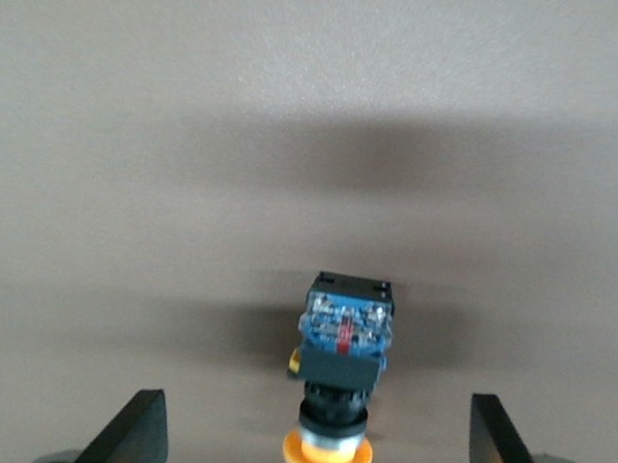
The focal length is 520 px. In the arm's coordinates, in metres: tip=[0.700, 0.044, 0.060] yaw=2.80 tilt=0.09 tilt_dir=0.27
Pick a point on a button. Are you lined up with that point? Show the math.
Button: at (341, 384)
Spot straight below the gripper: (335, 355)
Offset right in the picture ~ 0.002 m
Offset up in the picture ~ -0.012 m
Picture right, in the arm's axes = (cos(yaw), sin(yaw)) = (cos(2.80), sin(2.80)) = (-0.942, 0.335)
Picture up, in the arm's axes = (-sin(yaw), cos(yaw)) = (-0.335, -0.942)
Move = offset right * picture right + offset up * picture up = 0.002 * (-0.942, 0.335) + (-0.012) * (-0.335, -0.942) = (0.002, 0.012) m
Target = tip + move = (0.700, 0.044) + (0.002, 0.012) = (0.702, 0.056) m
Length of the move = sqrt(0.002**2 + 0.012**2) = 0.012 m
Lined up (within 0.02 m)? 0.012 < 0.02, so yes
